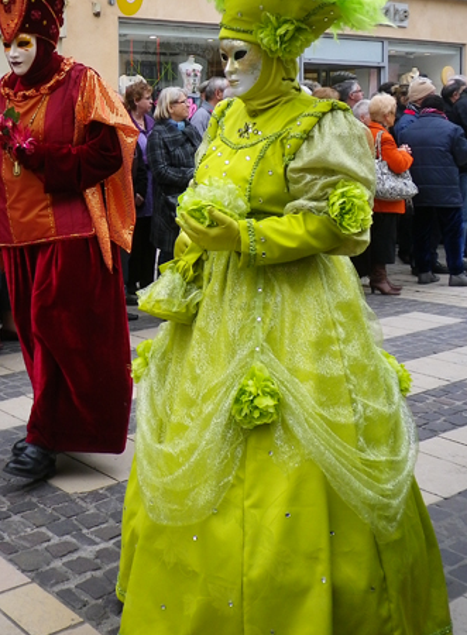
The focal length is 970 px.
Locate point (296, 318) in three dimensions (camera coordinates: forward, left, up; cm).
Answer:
(280, -18, 0)

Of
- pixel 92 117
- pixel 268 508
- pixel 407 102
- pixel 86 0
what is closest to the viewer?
pixel 268 508

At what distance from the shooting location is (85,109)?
415 cm

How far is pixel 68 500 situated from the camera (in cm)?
418

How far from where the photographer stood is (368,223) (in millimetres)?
2739

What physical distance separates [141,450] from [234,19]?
131 cm

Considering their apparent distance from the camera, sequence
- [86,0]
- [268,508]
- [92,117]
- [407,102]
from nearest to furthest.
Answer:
[268,508] → [92,117] → [407,102] → [86,0]

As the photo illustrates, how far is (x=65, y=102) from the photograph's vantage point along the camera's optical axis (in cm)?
416

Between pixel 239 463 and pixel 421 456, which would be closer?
pixel 239 463

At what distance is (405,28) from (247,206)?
1674 centimetres

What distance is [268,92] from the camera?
292 cm

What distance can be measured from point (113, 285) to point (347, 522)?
202 cm

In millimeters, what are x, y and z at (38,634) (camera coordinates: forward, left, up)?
(3106, 619, -1006)

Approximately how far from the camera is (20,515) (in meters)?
4.02

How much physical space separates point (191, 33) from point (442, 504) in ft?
40.5

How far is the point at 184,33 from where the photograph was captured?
596 inches

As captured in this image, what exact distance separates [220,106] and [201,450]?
1193 mm

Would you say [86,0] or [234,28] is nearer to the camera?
[234,28]

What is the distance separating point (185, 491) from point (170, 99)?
5419 mm

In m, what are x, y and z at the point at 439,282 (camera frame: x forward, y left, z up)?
(9.91, -2.09, 0.35)

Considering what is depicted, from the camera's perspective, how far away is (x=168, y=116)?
777cm

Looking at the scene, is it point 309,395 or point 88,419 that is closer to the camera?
point 309,395

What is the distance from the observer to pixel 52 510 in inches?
160
